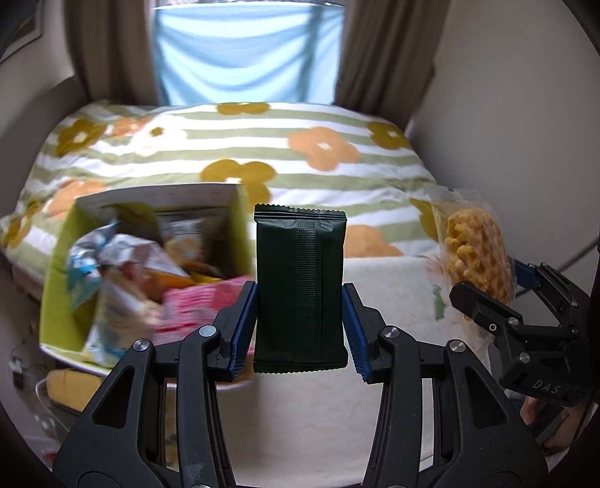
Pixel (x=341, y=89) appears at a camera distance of 1114 mm.
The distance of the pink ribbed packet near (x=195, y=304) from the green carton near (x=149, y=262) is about 104 mm.
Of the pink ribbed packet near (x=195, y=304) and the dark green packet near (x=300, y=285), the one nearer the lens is the dark green packet.
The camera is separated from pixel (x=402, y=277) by 396 mm.
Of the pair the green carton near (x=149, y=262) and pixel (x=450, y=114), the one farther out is pixel (x=450, y=114).
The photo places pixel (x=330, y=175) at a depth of 807 mm.
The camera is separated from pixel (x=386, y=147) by 964 mm.
